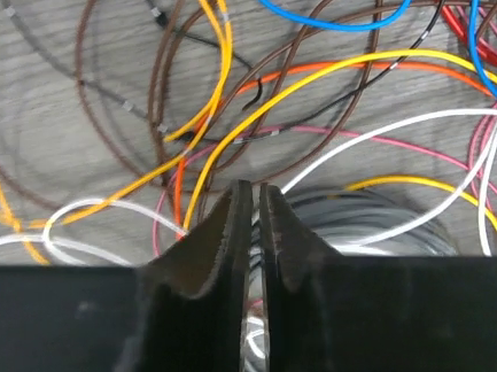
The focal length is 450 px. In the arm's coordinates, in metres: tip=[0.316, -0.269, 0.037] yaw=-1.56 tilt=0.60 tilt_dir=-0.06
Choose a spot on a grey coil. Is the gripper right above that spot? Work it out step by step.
Grey coil: pixel (389, 210)
Going straight down, the gripper lands at: (251, 173)
Gap right in the picture ~ 0.050 m
Gap up in the picture ~ -0.013 m
Picture right, in the arm's axes = (cos(yaw), sin(yaw)) = (cos(-1.56), sin(-1.56)) = (0.011, -1.000)
Picture up, in the arm's axes = (-sin(yaw), cos(yaw)) = (1.000, 0.011)
Move = gap right * picture right + gap up * picture up = 0.050 * (0.011, -1.000) + (-0.013) * (1.000, 0.011) = (-0.012, -0.050) m
Goal = tip + move = (0.316, -0.269) + (-0.012, -0.050) = (0.304, -0.319) m
Distance to move = sqrt((-0.012)**2 + (-0.050)**2) = 0.051 m
Lined up (within 0.02 m)? 0.051 >= 0.02, so no
